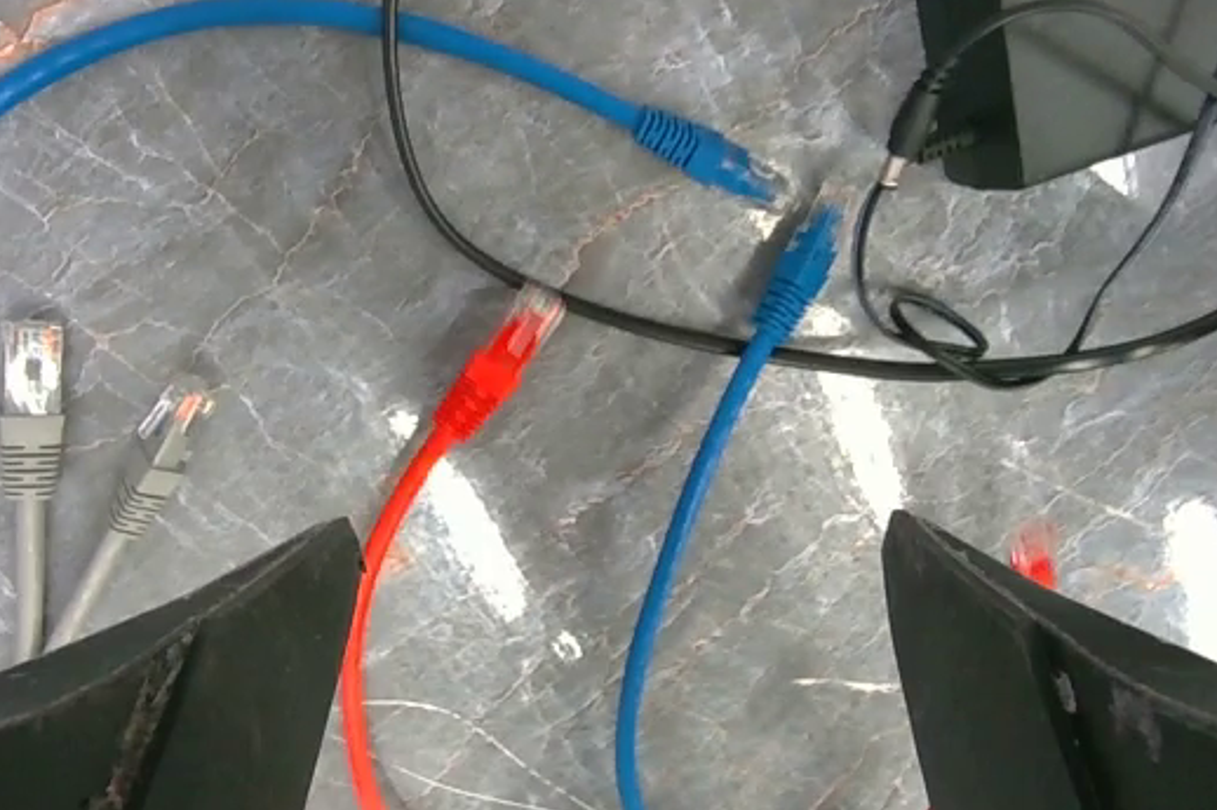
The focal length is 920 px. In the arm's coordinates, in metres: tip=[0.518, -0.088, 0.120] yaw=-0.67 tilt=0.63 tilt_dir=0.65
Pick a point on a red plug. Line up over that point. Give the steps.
Red plug: at (487, 383)
Spot straight below the gripper: (555, 391)
Offset right in the picture: about -0.018 m
Offset up in the picture: about 0.006 m
Picture right, in the arm's axes = (cos(yaw), sin(yaw)) = (cos(-0.67), sin(-0.67)) = (0.784, -0.621)
Picture up, in the arm's axes = (-sin(yaw), cos(yaw)) = (0.621, 0.784)
Move = offset right * picture right + offset up * picture up = -0.018 * (0.784, -0.621) + 0.006 * (0.621, 0.784) = (-0.010, 0.016) m
Goal = tip + move = (0.518, -0.088) + (-0.010, 0.016) = (0.508, -0.072) m
Distance to move = sqrt((-0.010)^2 + 0.016^2) = 0.019 m
Lined up before moving (within 0.02 m)? 0.019 < 0.02, so yes
